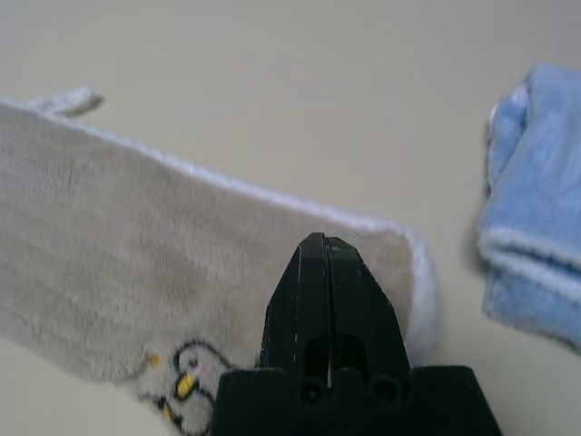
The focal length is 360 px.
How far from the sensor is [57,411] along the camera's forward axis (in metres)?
0.136

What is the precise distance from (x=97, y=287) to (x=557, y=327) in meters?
0.193

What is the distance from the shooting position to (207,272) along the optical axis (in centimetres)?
16.1

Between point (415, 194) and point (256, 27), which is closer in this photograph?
point (415, 194)

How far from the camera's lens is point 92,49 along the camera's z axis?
0.834 feet

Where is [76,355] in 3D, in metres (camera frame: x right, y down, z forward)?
(-0.084, 0.056, 0.143)

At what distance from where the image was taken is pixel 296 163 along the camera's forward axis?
20.3 cm

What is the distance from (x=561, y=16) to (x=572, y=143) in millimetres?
218

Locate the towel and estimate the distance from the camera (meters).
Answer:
[136, 228], 0.170 meters

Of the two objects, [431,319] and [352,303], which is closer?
[352,303]

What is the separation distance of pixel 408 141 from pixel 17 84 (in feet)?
0.831

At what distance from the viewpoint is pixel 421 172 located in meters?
0.202

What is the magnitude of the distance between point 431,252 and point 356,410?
132 millimetres

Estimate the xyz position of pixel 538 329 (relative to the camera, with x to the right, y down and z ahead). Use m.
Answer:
(0.108, 0.047, 0.149)

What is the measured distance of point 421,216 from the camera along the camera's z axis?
7.33 inches

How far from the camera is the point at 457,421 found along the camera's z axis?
0.057m

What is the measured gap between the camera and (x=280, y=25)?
0.907 ft

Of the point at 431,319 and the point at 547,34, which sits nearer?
the point at 431,319
